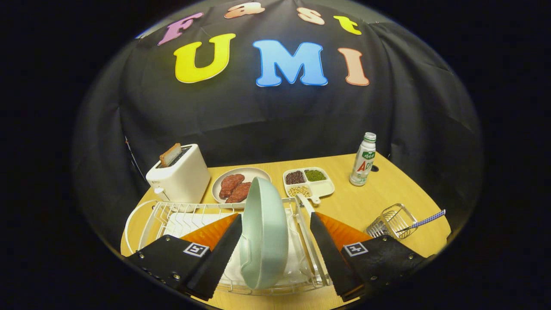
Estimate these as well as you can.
Q1. What's farther from the viewpoint: the spot at (366, 206) or the spot at (360, 124)?
(a) the spot at (360, 124)
(b) the spot at (366, 206)
A1. (a)

Q2. What distance separates the spot at (364, 119) from the camera?
(a) 340mm
(b) 479mm
(c) 241mm
(d) 675mm
A2. (d)

Q3. In the actual world, the spot at (364, 119) is how far from the spot at (361, 198)?
(a) 569mm
(b) 1836mm
(c) 1022mm
A3. (a)

